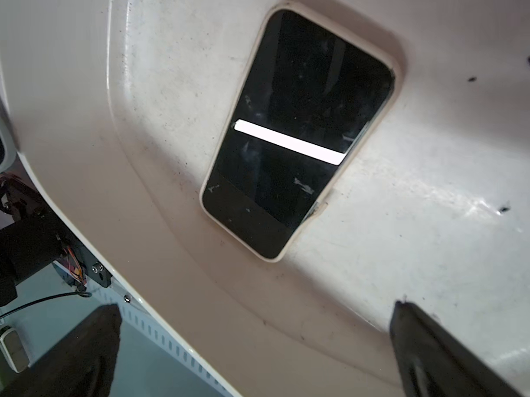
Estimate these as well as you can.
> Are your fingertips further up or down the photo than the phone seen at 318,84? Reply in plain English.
The fingertips are further down in the photo.
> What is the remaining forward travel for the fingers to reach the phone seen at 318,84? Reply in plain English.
The along-axis distance from the fingertips to the phone seen at 318,84 works out to 0.095 metres.
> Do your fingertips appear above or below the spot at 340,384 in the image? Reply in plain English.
The fingertips appear above the spot at 340,384 in the image.
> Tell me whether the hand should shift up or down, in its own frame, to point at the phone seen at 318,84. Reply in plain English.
In the gripper's frame, the vertical direction toward the phone seen at 318,84 is up.
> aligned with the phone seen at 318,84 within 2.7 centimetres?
nope
